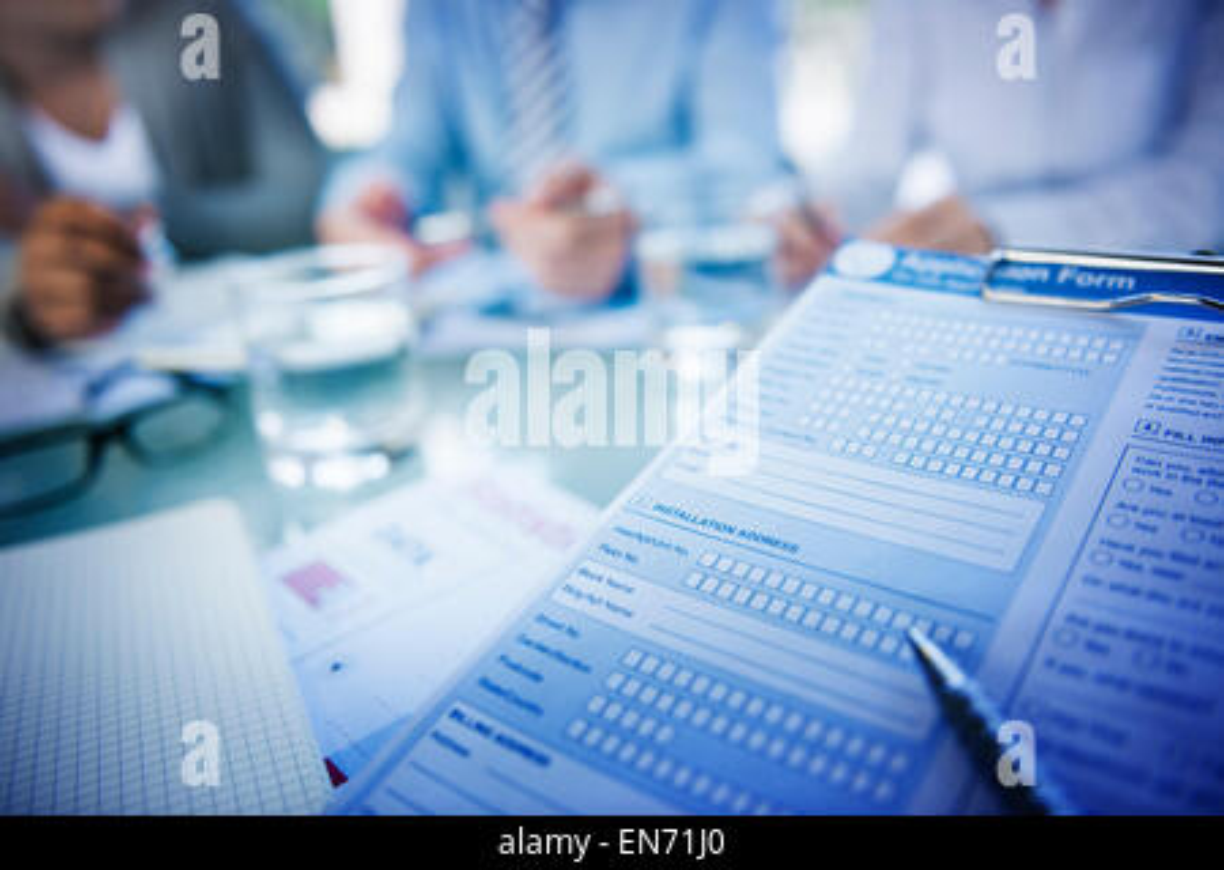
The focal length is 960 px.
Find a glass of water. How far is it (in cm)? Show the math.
Location: (330, 362)
Opposite edges: (319, 248), (341, 490)
Size in the image = √((341 − 319)² + (490 − 248)²) = 243 px
Physical size ≈ 11.0 cm
Depth = focal length × physical size / size in the image = 960 × 11.0 / 243 = 43.5 cm
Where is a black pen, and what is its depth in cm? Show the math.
Location: (983, 729)
Opposite edges: (909, 629), (1045, 814)
Size in the image = √((1045 − 909)² + (814 − 629)²) = 230 px
Physical size ≈ 5.2 cm
Depth = focal length × physical size / size in the image = 960 × 5.2 / 230 = 21.7 cm
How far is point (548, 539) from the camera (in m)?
0.351
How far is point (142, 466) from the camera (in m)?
0.440
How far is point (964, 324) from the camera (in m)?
0.309
